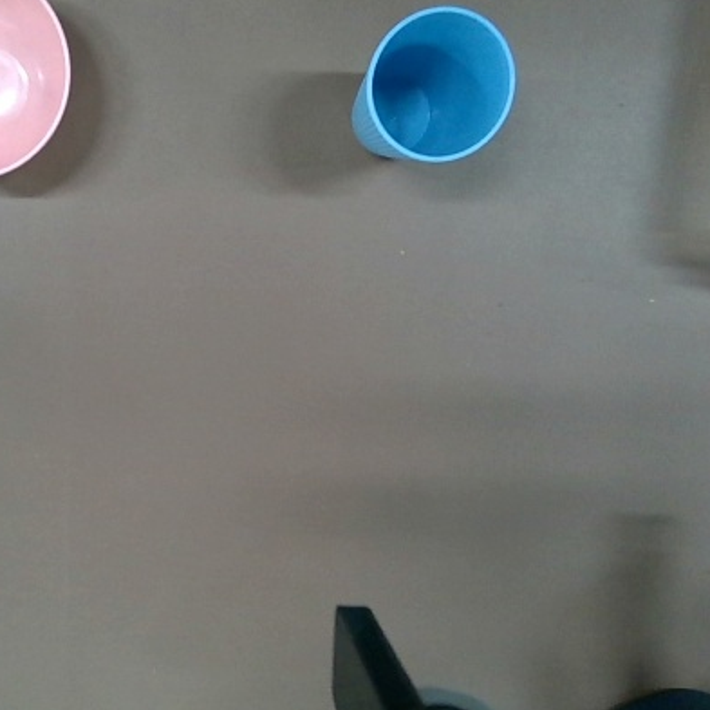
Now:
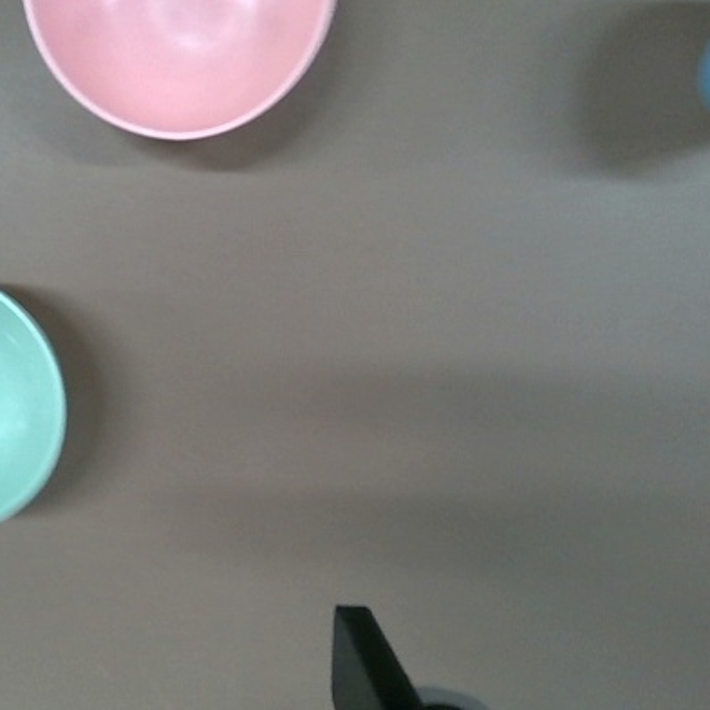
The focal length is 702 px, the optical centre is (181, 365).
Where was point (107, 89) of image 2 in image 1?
out of view
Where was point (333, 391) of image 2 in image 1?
[116, 354]
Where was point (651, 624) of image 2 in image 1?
[362, 520]
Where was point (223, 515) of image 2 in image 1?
[44, 450]
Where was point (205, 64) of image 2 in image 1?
[3, 123]
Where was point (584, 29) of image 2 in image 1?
[269, 92]
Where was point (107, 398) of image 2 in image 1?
out of view
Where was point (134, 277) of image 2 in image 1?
out of view
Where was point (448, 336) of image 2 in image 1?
[195, 311]
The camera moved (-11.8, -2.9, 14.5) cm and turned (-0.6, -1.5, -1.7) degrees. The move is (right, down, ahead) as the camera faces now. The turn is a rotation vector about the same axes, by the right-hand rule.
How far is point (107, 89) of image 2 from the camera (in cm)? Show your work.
Match in image 1: out of view, so can't triangulate
Depth ≈ 33.0 cm
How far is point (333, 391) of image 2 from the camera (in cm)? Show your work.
Match in image 1: (116, 354)
Lens distortion: small
With the camera's turn undone = (116, 354) rotated by (0.6, 1.5, 1.7) degrees = (135, 345)
Parallax in x = 135 − 333 = -198 px
Pixels from centre = 135 − 181 = -46 px
Depth = (focal length × move right − pixels from centre × move ahead) / parallax = (702 × (-11.8) − (-46) × 14.5) / (-198) = (-8283.6 − (-667)) / (-198) = -7616.6 / (-198) = 38.5 cm
